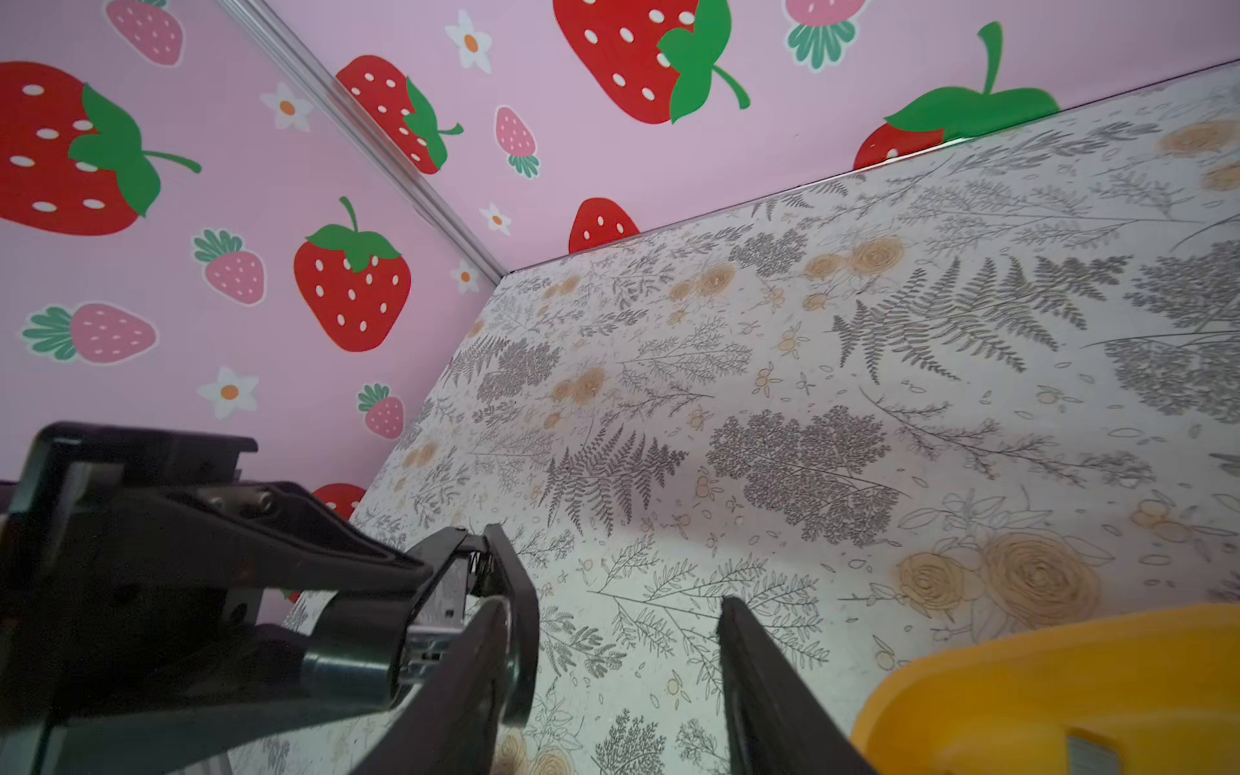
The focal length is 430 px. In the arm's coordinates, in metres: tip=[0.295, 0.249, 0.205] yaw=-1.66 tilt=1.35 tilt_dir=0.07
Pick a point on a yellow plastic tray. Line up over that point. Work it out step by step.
Yellow plastic tray: at (1074, 668)
Spot straight below the gripper: (837, 760)
Gap right in the image ≈ 0.095 m
Gap up in the image ≈ 0.009 m
Image right, in the arm's axes = (cos(yaw), sin(yaw)) = (cos(-1.66), sin(-1.66)) = (-0.089, -0.996)
Image up, in the arm's axes = (-sin(yaw), cos(yaw)) = (0.996, -0.089)
Move = gap right × image right + gap up × image up = 0.095 × (-0.089, -0.996) + 0.009 × (0.996, -0.089) = (0.001, -0.095) m
New position = tip + move = (0.295, 0.249) + (0.001, -0.095) = (0.296, 0.154) m
Distance to move = √(0.001² + (-0.095)²) = 0.095 m
Already lined up (within 0.02 m)? 0.095 ≥ 0.02, so no
